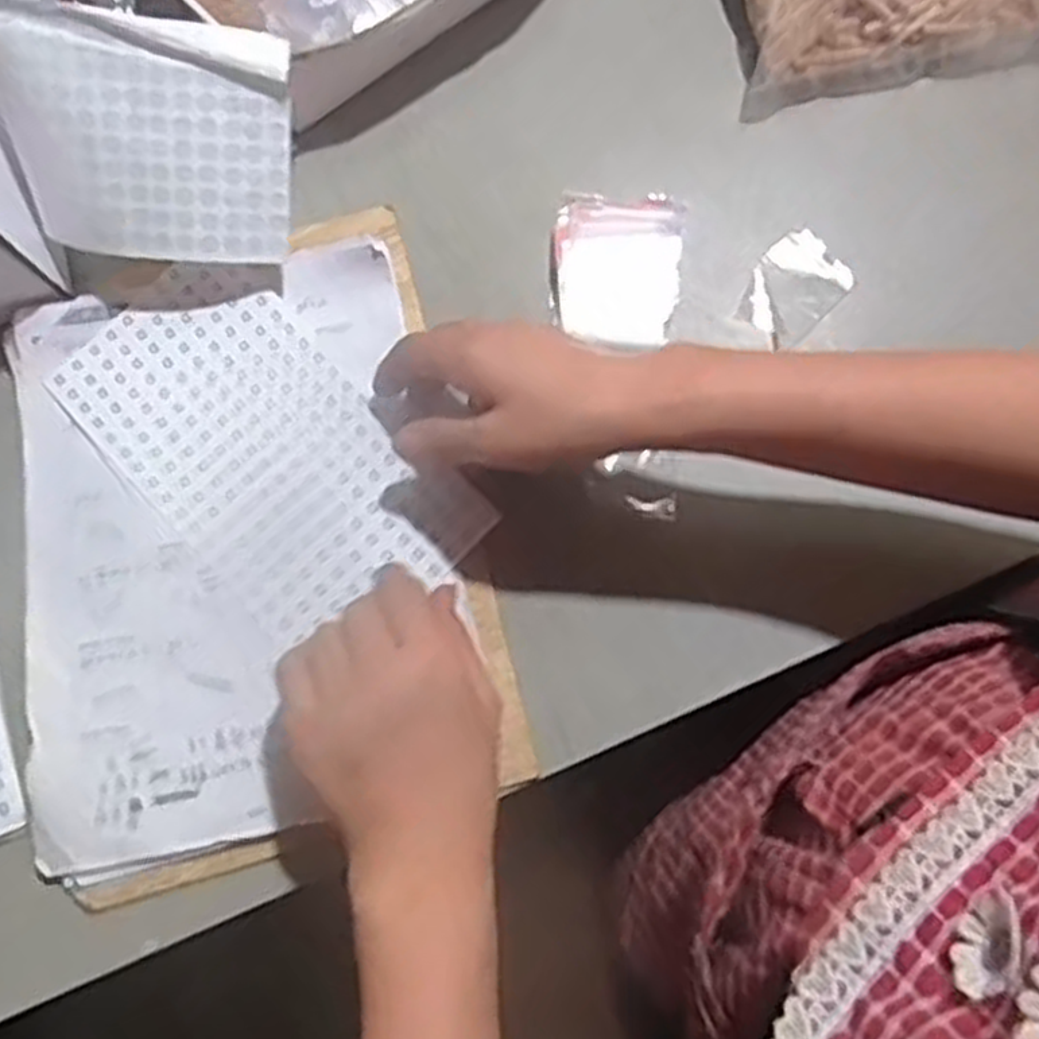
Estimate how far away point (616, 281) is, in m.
0.560
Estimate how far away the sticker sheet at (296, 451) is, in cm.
53.0
